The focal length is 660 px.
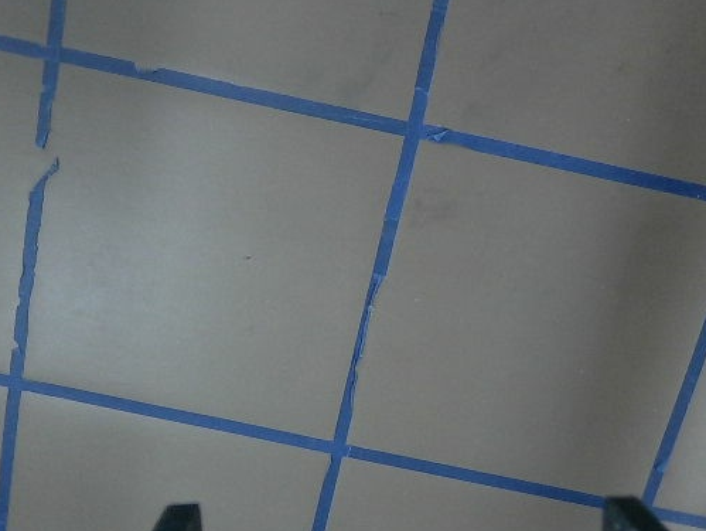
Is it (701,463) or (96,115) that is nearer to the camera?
(96,115)

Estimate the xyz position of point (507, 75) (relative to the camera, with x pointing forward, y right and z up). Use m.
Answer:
(0.436, 0.101, 0.125)

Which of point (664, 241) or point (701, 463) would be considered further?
point (701, 463)

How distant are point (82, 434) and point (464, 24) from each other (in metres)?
0.400

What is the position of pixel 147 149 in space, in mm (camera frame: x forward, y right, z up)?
(449, -140, 79)

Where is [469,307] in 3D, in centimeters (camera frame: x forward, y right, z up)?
(46.8, 8.2, -3.0)

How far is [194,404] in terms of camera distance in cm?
48.6

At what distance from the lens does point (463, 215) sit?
1.492ft

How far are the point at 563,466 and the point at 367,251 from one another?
22.1 centimetres

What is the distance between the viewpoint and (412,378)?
480 mm

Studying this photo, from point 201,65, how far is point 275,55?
0.162ft

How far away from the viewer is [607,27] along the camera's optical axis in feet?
1.406

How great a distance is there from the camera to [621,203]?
17.78 inches

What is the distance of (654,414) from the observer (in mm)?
483

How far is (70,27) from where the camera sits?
1.422 ft

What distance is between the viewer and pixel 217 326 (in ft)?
1.554

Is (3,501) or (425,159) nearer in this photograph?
(425,159)

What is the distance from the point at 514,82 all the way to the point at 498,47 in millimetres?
25

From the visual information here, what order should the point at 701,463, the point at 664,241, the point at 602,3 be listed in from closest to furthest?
the point at 602,3
the point at 664,241
the point at 701,463

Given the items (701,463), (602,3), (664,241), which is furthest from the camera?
(701,463)

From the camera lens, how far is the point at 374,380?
18.91 inches

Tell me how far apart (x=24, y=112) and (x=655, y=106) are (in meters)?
0.422

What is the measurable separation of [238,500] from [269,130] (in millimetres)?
279
